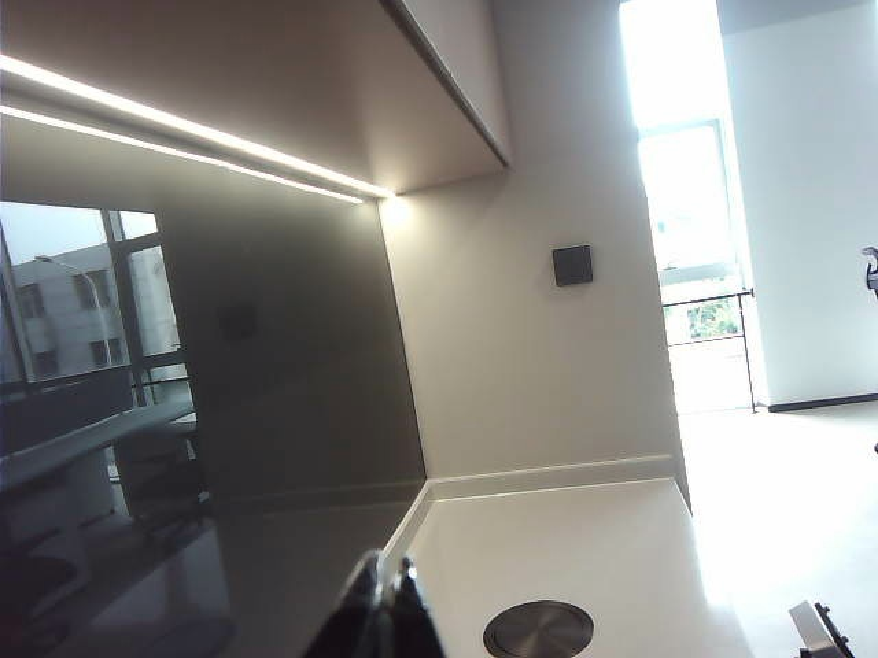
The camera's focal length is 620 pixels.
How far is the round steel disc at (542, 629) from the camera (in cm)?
96.4
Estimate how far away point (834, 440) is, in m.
3.386
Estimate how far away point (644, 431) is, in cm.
146.1
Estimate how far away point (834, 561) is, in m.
2.268
